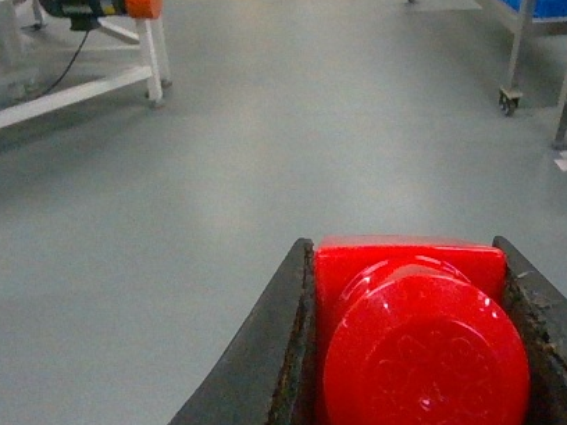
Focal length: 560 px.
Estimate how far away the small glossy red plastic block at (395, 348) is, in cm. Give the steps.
Physical size ≈ 2.6 cm
Edge pixels: (318, 348), (523, 349)
Size in the image = √((523 - 318)² + (349 - 348)²) = 205 px
Depth = focal length × physical size / size in the image = 560 × 2.6 / 205 = 7.1 cm
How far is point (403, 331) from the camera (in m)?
0.070
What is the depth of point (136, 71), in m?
2.186
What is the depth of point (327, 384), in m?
0.067
